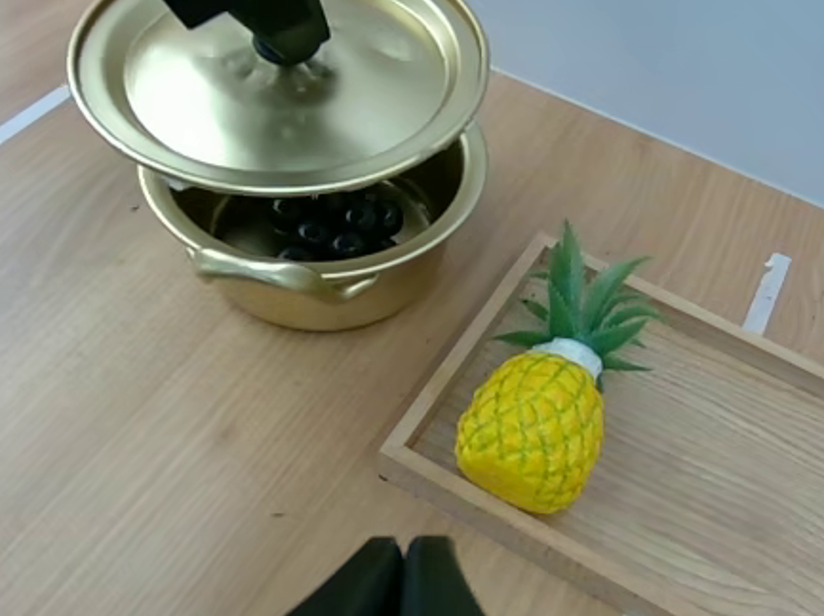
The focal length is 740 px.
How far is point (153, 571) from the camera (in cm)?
30.9
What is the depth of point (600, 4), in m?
0.453
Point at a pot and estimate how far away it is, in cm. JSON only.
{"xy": [349, 293], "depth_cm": 33.4}
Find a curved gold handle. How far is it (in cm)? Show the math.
Pixel: (294, 276)
Edge pixels: (195, 264), (366, 289)
Size in pixels = sqrt((366 - 195)^2 + (289 - 264)^2) = 173 px
True size: about 7.5 cm
Distance = focal length * true size / size in pixels = 740 * 7.5 / 173 = 32.1 cm
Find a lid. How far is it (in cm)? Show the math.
Pixel: (217, 118)
Edge pixels: (86, 115), (483, 32)
Size in pixels = sqrt((483 - 86)^2 + (115 - 32)^2) = 406 px
True size: about 16.8 cm
Distance = focal length * true size / size in pixels = 740 * 16.8 / 406 = 30.6 cm
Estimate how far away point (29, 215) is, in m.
0.408
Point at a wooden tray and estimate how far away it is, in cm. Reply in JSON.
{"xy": [777, 514], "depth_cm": 34.6}
